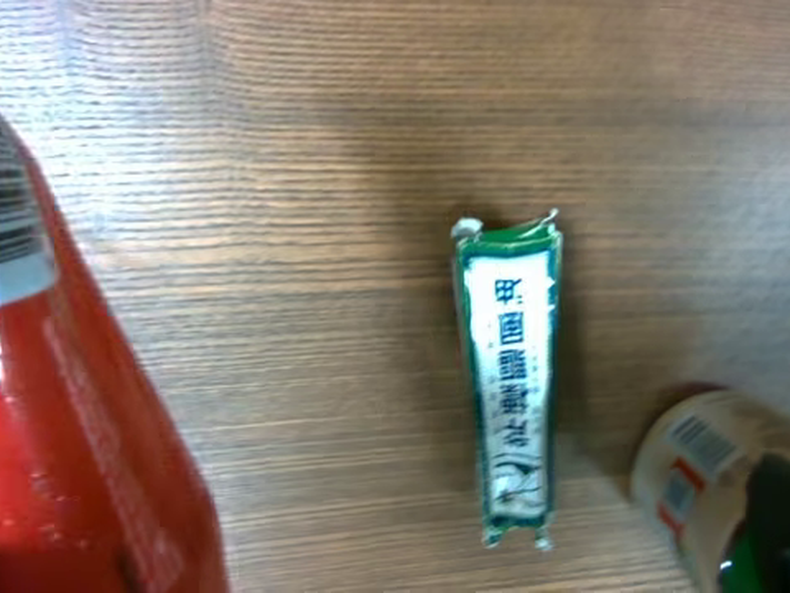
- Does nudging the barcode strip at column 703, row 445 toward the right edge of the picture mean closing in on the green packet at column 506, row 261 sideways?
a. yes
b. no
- b
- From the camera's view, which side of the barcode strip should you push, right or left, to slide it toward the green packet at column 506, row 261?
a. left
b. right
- b
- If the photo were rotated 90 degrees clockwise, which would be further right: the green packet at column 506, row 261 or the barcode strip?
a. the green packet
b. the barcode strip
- a
